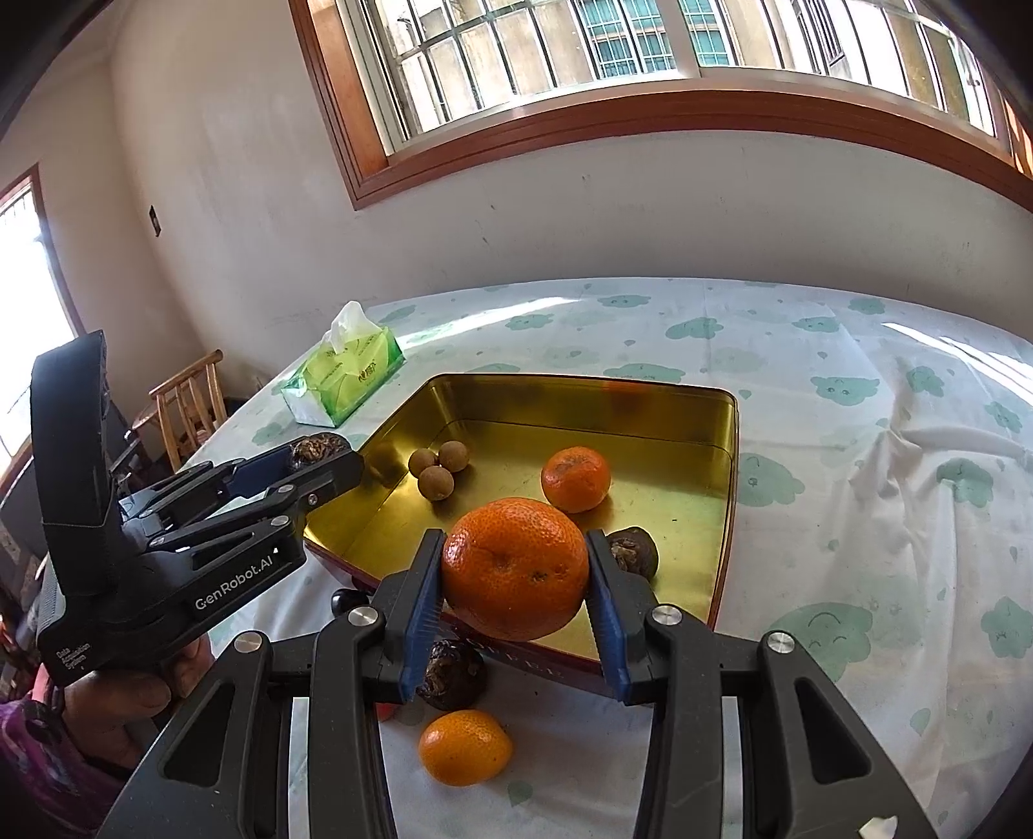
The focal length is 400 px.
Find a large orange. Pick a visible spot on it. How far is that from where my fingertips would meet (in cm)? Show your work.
Where the fingertips would meet: at (518, 549), depth ≈ 12.9 cm
Large orange: at (514, 557), depth ≈ 9.7 cm
Forward = object depth − fingertip depth = 9.7 − 12.9 = -3.2 cm
Right of the fingertips ≈ -0.1 cm
Down from the fingertips ≈ -0.7 cm
Straight-line distance = √(forward² + right² + down²) = √((-3.2)² + (-0.1)² + (-0.7)²) = 3.3 cm
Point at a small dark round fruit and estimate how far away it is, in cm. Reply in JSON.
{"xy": [453, 455], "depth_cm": 28.7}
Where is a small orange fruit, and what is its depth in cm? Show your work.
Location: (575, 476)
Opposite edges: (543, 490), (609, 468)
Apparent size = √((609 − 543)² + (490 − 468)²) = 70 px
Real size ≈ 4.2 cm
Distance = focal length × real size / apparent size = 400 × 4.2 / 70 = 24.0 cm
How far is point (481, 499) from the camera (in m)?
0.274
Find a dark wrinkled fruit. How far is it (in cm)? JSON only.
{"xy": [457, 674], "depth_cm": 16.0}
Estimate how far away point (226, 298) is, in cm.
140.8
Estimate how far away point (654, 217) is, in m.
0.545
